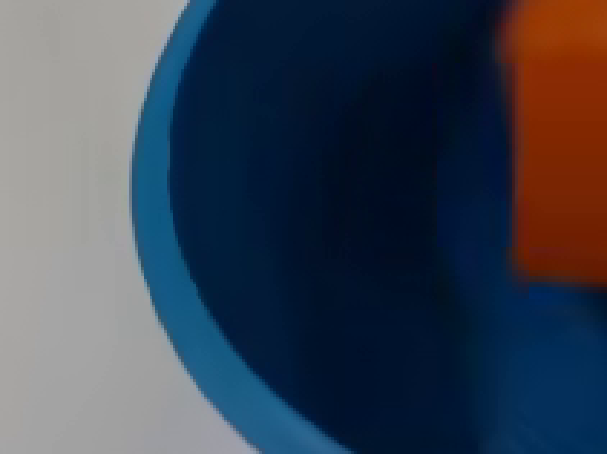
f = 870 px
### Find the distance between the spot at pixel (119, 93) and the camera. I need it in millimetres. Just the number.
327

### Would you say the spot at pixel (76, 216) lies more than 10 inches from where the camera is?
yes

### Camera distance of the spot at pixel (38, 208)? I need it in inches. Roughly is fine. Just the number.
12

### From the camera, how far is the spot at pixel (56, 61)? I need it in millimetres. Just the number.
351

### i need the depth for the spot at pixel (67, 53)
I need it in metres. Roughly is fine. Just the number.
0.35

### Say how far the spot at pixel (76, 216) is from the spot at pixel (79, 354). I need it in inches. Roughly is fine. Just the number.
2

